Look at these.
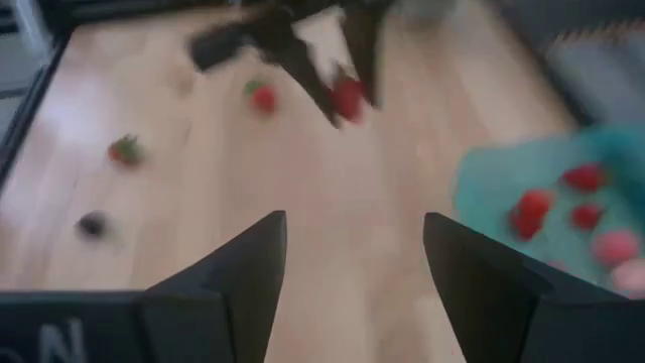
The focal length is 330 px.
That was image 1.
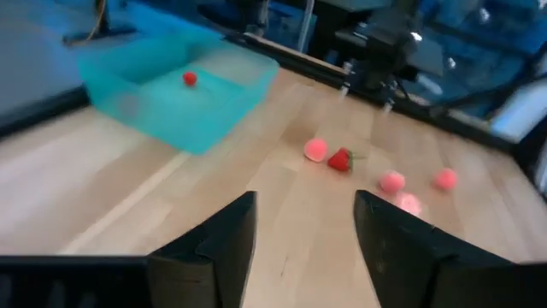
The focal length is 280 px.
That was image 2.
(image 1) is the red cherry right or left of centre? Right
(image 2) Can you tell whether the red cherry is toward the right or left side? Left
